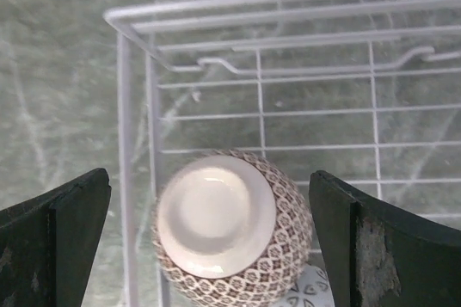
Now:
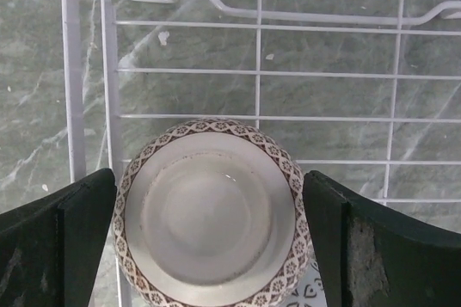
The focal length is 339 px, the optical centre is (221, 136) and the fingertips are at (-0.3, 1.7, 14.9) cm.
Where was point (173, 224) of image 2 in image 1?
[188, 216]
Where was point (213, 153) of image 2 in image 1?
[215, 167]
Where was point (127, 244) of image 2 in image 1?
[158, 233]
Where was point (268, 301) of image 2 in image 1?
[259, 279]
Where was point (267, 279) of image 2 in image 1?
[254, 257]
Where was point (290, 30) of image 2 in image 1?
[292, 82]
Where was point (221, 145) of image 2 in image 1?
[222, 162]
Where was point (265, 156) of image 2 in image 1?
[255, 171]
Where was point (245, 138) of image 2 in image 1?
[241, 157]
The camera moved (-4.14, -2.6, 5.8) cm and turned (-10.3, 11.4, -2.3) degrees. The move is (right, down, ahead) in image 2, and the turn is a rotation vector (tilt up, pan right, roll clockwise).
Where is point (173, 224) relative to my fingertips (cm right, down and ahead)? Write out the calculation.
In image 1: (188, 216)
Lens distortion: small
With the camera's turn undone = (188, 216) rotated by (10.3, -11.4, 2.3) degrees = (117, 153)
Shift in y = 153 - 224 = -71 px
Pixels from centre = 153 - 136 = 17 px
Depth = (focal length × move down - pixels from centre × move ahead) / shift = (339 × (-2.6) - 17 × 5.8) / (-71) = (-881.4 - 98.6) / (-71) = -980 / (-71) = 13.8 cm
Right of the camera = (x - centre x) × depth / focal length = (173 - 221) × 13.8 / 339 = -2.0 cm
Down from the camera = (y - centre y) × depth / focal length = (224 - 136) × 13.8 / 339 = 3.6 cm
From the fingertips = (right, down, depth) - fingertips = (-2.0, 3.6, 13.8) - (-0.3, 1.7, 14.9) = (-1.7, 1.9, -1.1) cm
Between the fingers? yes
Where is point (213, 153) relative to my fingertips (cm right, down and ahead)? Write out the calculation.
In image 1: (215, 167)
Lens distortion: small
With the camera's turn undone = (215, 167) rotated by (10.3, -11.4, 2.3) degrees = (146, 104)
Shift in x = 146 - 213 = -67 px
Pixels from centre = 146 - 221 = -75 px
Depth = (focal length × move right - pixels from centre × move ahead) / shift = (339 × (-4.14) - (-75) × 5.8) / (-67) = (-1403.46 - (-435)) / (-67) = -968.46 / (-67) = 14.5 cm
Right of the camera = (x - centre x) × depth / focal length = (213 - 221) × 14.5 / 339 = -0.3 cm
Down from the camera = (y - centre y) × depth / focal length = (153 - 136) × 14.5 / 339 = 0.7 cm
From the fingertips = (right, down, depth) - fingertips = (-0.3, 0.7, 14.5) - (-0.3, 1.7, 14.9) = (0.0, -1.0, -0.4) cm
Between the fingers? maybe
